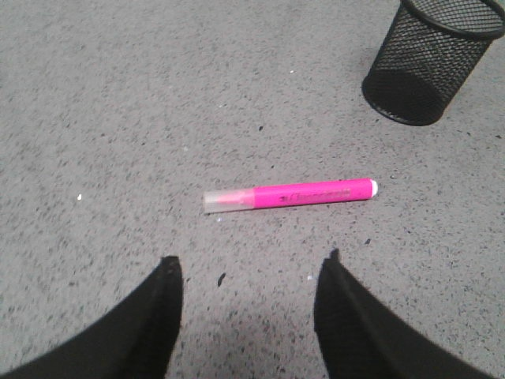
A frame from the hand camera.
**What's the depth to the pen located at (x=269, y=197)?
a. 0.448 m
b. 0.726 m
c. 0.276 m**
c.

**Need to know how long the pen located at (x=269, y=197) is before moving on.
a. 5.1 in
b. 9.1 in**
a.

